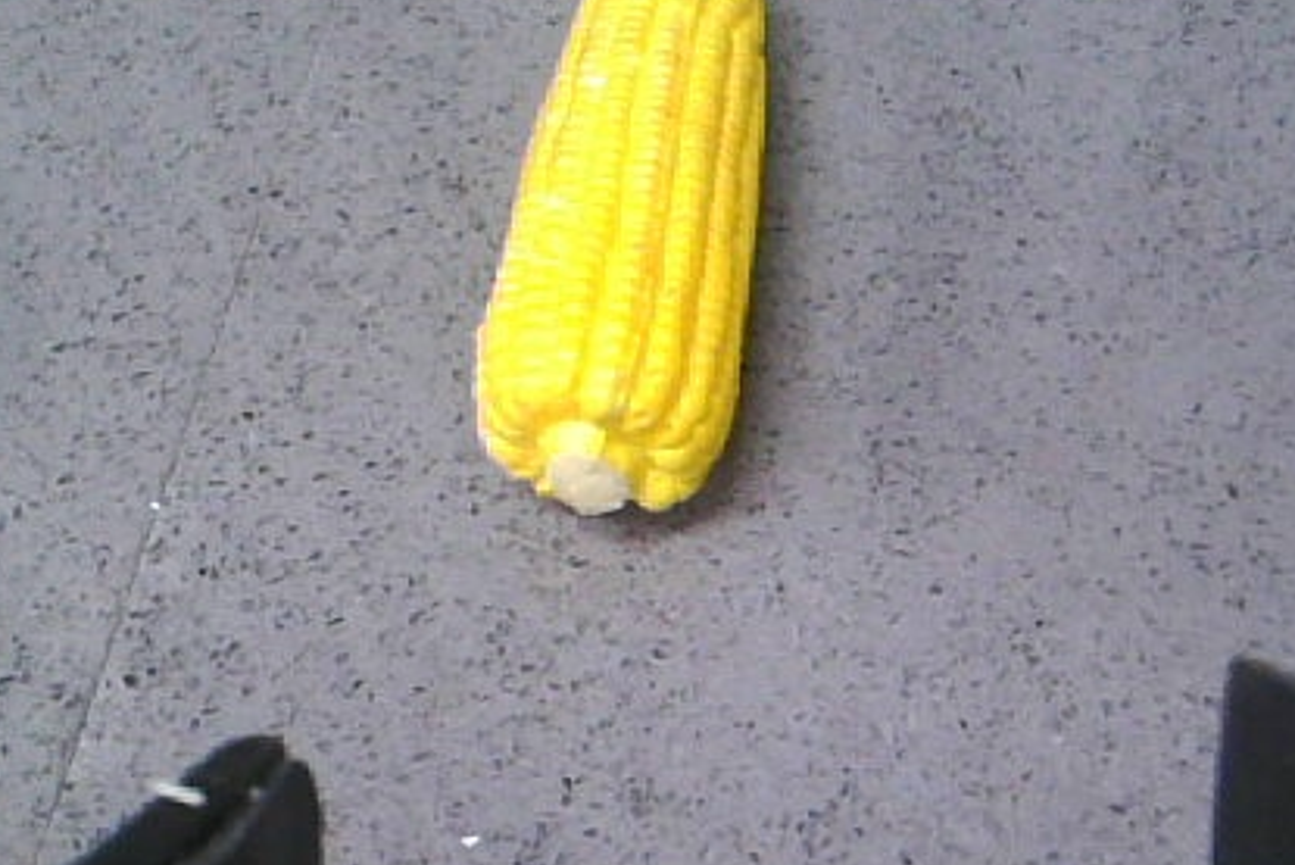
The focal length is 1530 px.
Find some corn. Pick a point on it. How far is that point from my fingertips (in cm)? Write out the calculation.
Where the fingertips would meet: pixel (788, 838), depth ≈ 11.7 cm
Corn: pixel (610, 345), depth ≈ 27.9 cm
Ahead = object depth - fingertip depth = 27.9 - 11.7 = 16.2 cm
Right of the fingertips ≈ -2.8 cm
Down from the fingertips ≈ -4.5 cm
Straight-line distance = sqrt(ahead^2 + right^2 + down^2) = sqrt(16.2^2 + (-2.8)^2 + (-4.5)^2) = 17.0 cm
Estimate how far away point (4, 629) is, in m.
0.289
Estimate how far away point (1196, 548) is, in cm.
30.7
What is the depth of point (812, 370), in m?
0.331
